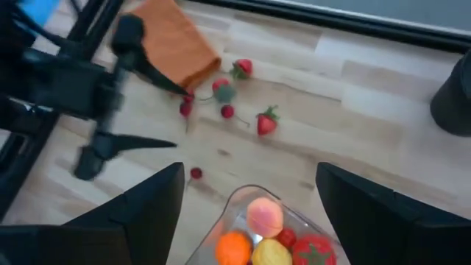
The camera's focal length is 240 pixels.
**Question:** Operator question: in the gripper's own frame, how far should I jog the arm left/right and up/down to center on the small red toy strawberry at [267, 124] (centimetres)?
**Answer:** 4.1cm right / 6.6cm down

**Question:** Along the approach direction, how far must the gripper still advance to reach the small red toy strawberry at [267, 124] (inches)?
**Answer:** 10.4in

